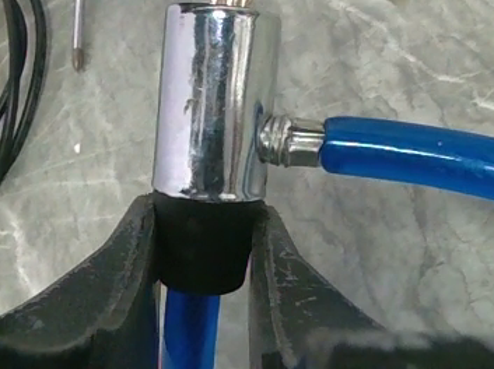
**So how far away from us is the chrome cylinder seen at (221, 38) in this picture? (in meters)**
Looks like 0.118 meters.

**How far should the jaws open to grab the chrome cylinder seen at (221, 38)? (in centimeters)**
Somewhere near 2.3 centimeters.

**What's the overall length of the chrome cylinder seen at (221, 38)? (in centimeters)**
around 3.9 centimeters

